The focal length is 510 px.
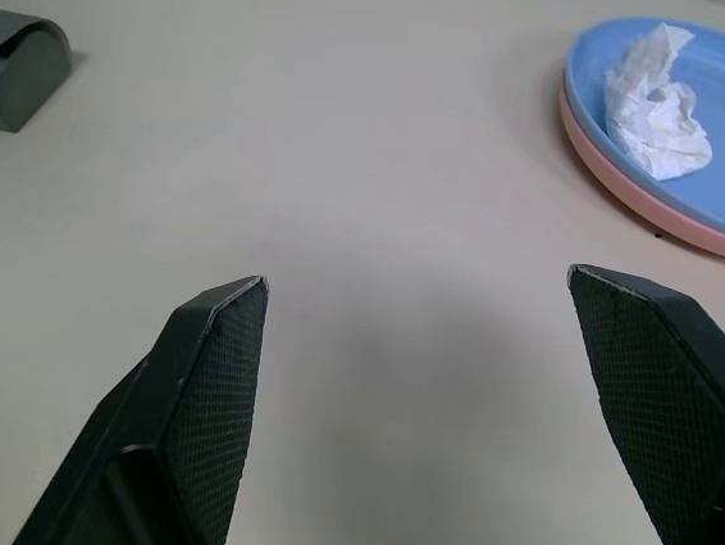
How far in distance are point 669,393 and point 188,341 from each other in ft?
0.216

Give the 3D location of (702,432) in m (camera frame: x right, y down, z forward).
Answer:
(0.042, 0.020, 0.062)

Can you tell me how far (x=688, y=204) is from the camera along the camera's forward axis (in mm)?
219

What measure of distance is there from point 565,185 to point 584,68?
9.0 centimetres

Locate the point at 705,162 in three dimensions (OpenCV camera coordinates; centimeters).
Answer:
(18.6, -6.0, 26.6)

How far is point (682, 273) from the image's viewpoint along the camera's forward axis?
23.3cm

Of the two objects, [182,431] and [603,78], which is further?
[603,78]

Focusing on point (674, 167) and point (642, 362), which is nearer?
point (642, 362)

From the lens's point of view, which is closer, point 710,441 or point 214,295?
point 710,441

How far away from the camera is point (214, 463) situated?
2.77 inches

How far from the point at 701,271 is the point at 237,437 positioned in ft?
0.789

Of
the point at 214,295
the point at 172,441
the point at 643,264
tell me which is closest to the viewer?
the point at 172,441

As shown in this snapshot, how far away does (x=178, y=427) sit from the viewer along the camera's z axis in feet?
0.200

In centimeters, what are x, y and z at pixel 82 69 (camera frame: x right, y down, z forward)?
(-15.7, -11.4, 27.9)

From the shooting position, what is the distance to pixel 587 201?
256 mm

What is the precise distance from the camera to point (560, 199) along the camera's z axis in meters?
0.255

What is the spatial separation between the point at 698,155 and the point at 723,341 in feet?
0.817

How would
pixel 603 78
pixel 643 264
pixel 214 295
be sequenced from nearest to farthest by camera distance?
1. pixel 214 295
2. pixel 643 264
3. pixel 603 78

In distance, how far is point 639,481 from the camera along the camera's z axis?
0.075 meters

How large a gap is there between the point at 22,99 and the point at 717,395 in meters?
0.289

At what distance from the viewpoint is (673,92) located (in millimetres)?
260

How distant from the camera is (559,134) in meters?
0.291

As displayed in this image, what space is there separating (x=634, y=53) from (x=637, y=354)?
0.821 ft
